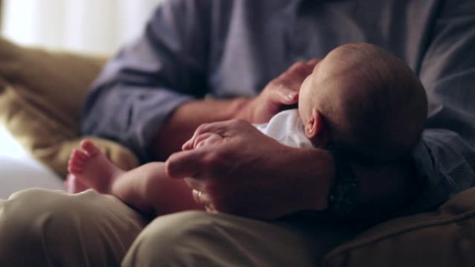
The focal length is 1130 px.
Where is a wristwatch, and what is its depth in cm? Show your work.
Position in the image: (343, 186)
Opposite edges: (341, 151), (344, 216)
Span in the image = sqrt((344 - 341)^2 + (216 - 151)^2) = 65 px
Physical span: about 6.5 cm
Distance from the camera = focal length * physical span / span in the image = 1130 * 6.5 / 65 = 113.0 cm
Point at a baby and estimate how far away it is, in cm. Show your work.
Position in the image: (324, 118)
Opposite edges: (82, 182), (421, 84)
Span in the image = sqrt((421 - 82)^2 + (182 - 84)^2) = 353 px
Physical span: about 35.2 cm
Distance from the camera = focal length * physical span / span in the image = 1130 * 35.2 / 353 = 112.7 cm
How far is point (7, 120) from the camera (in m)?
1.53
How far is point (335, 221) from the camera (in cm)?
115.8
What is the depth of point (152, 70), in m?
1.62
